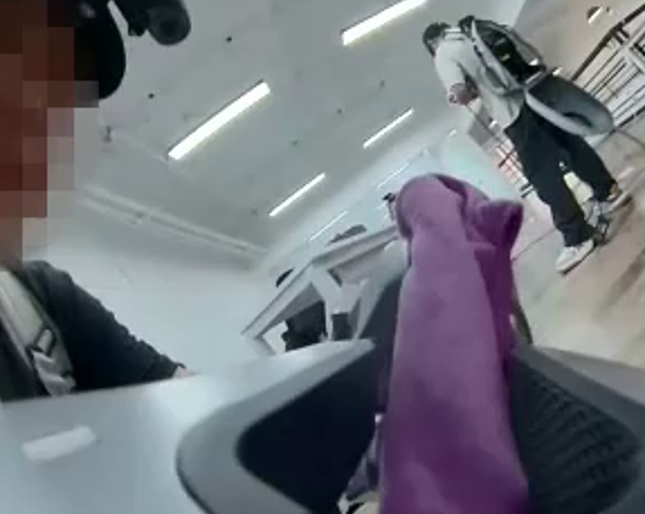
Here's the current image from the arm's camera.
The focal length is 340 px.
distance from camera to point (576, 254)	1.15 meters
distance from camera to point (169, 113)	3.82 meters
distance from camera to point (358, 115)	5.90 meters
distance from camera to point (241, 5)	2.94 meters
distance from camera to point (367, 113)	5.84 meters
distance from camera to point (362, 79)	5.23 meters
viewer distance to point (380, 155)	5.97 meters
